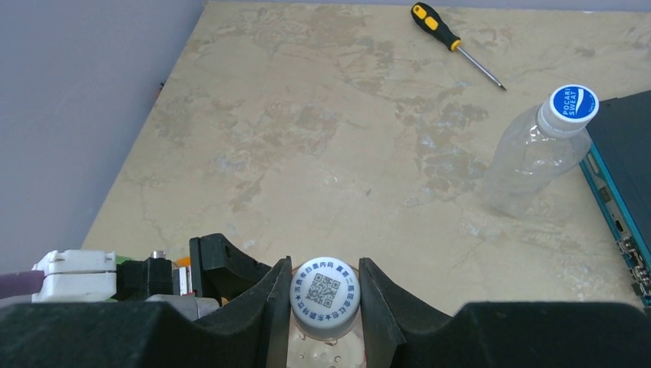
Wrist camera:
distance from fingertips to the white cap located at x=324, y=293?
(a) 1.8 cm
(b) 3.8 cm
a

